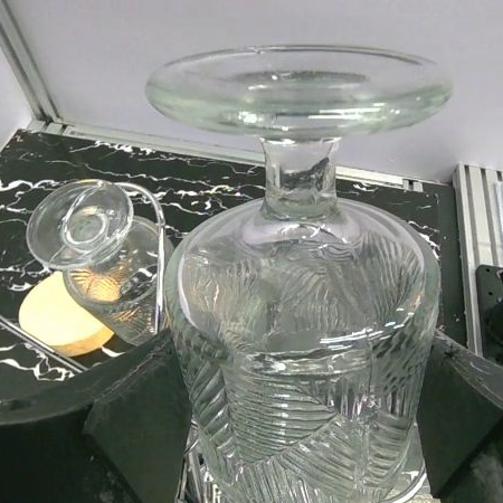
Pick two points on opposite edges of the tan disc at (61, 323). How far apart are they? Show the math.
Actual span ≈ 10.2 cm
Edge pixels: (31, 289), (86, 352)
Span in pixels = √((86 - 31)² + (352 - 289)²) = 84 px
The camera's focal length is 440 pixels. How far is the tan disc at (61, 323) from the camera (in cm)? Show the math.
Distance from the camera = focal length × actual span / span in pixels = 440 × 10.2 / 84 = 53.4 cm
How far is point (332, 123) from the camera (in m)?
0.075
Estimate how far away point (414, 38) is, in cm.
59.2
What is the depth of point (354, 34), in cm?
59.5
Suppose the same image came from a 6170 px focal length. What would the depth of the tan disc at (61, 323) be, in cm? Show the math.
Distance from the camera = focal length × actual span / span in pixels = 6170 × 10.2 / 84 = 749.2 cm
